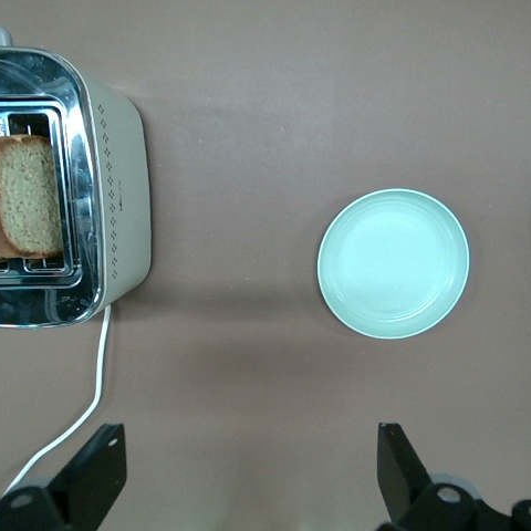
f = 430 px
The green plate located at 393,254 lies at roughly 57 cm from the camera.
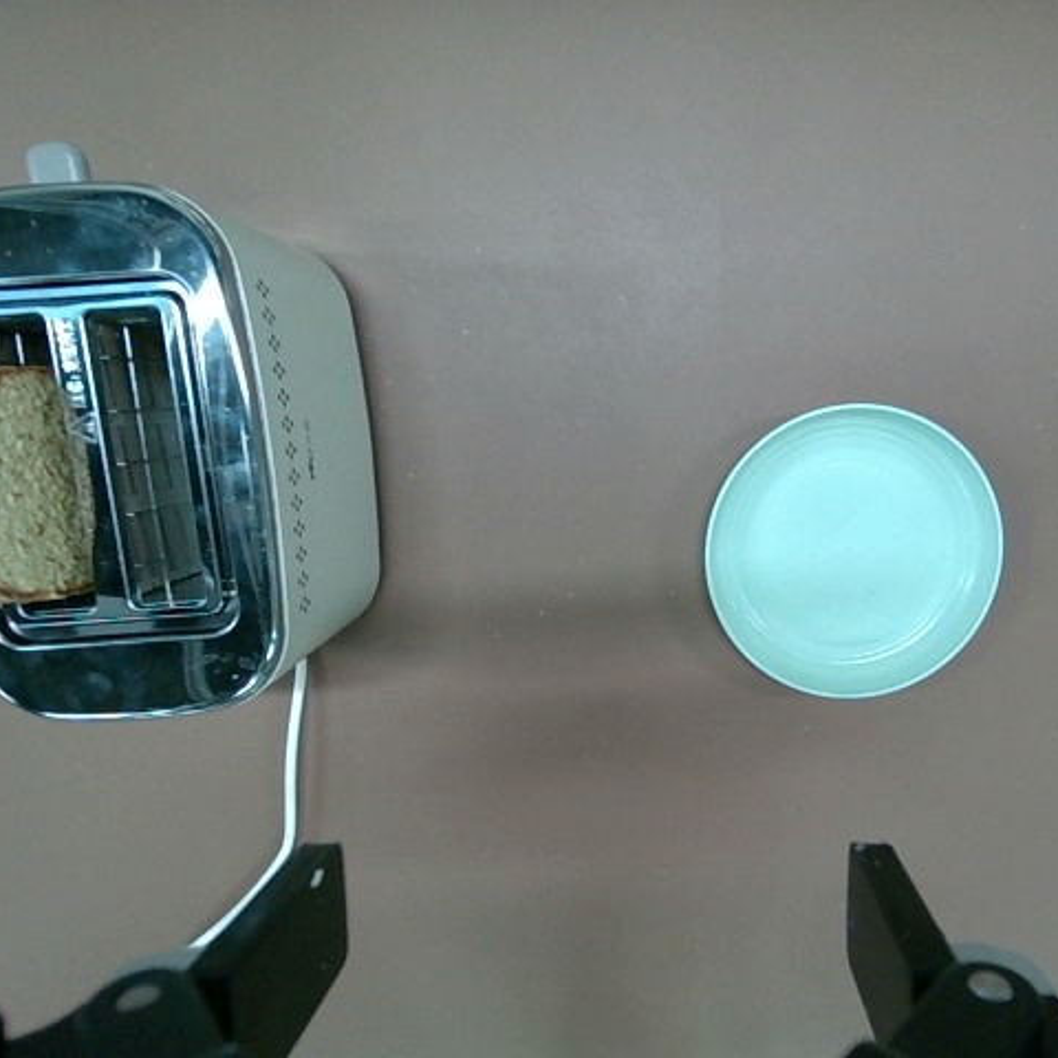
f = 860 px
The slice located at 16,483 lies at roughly 38 cm from the camera.
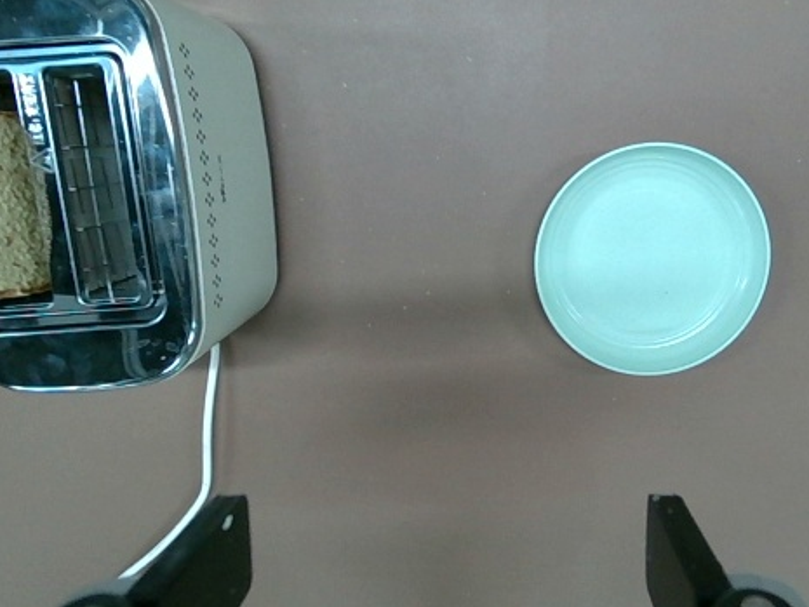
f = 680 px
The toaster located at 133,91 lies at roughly 38 cm from the camera.
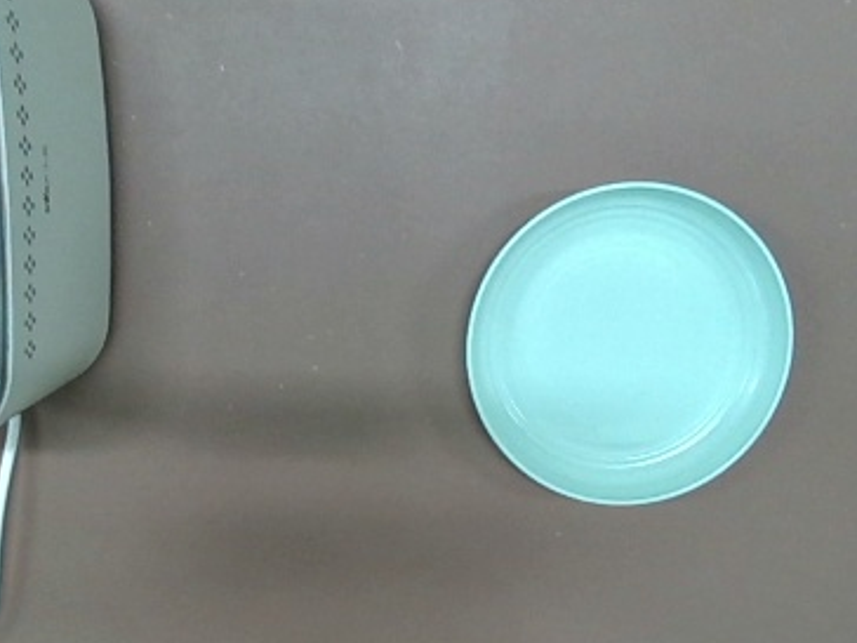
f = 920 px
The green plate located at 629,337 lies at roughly 57 cm from the camera.
